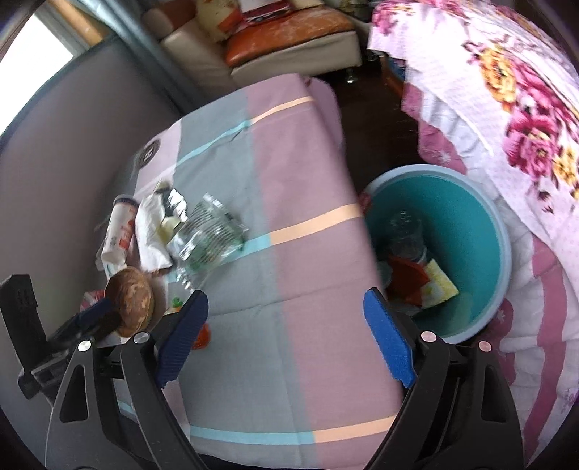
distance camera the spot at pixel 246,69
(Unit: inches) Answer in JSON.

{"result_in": 32.9}

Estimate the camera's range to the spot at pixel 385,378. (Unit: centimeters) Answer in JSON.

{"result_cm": 14.9}

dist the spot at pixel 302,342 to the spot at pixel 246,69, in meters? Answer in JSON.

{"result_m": 1.114}

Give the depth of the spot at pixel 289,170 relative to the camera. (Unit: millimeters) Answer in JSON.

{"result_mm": 259}

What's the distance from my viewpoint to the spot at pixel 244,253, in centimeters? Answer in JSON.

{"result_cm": 23.9}

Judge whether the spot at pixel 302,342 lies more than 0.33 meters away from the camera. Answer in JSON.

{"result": false}

